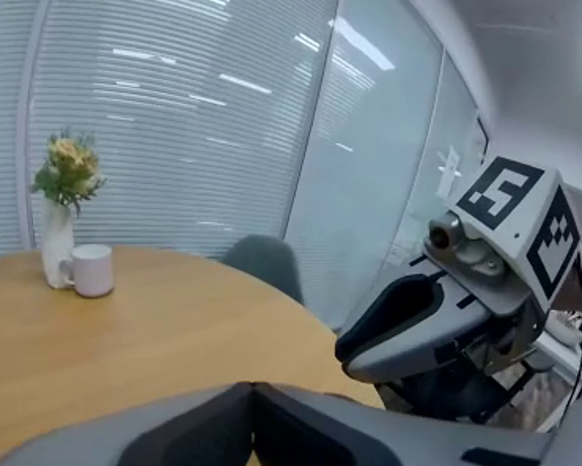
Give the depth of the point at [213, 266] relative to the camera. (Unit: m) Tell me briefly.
Estimated at 0.696 m.
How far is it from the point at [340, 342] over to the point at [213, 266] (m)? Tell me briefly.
Close to 0.589 m.
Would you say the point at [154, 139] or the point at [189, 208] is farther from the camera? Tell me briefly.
My answer is the point at [189, 208].
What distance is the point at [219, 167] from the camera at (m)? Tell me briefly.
It's 0.881 m away.
